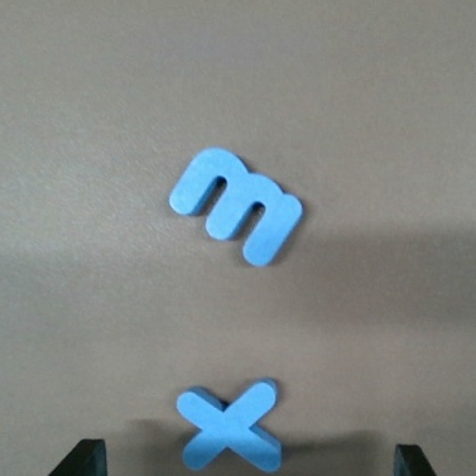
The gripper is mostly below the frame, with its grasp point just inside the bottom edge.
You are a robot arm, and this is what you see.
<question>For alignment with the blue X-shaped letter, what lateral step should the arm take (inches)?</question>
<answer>Left by 0.3 inches</answer>
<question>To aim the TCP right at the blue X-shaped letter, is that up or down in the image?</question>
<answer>Up</answer>
